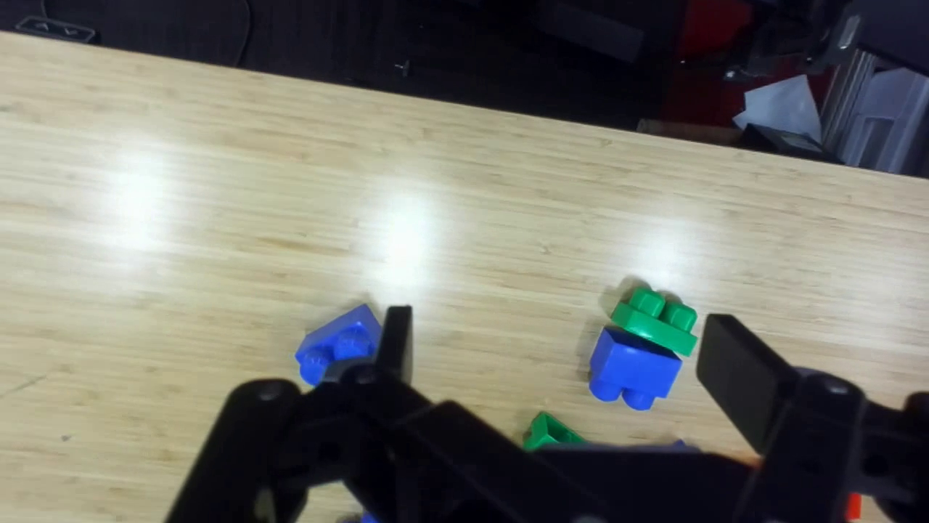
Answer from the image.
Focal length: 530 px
Operator: From the camera's own point of view, is the blue block at (633, 365) toward its right or left?
Robot: Right.
Operator: To get the green block at (656, 320) centred in the shot as soon as possible, should the camera turn right or left?
Robot: Right.
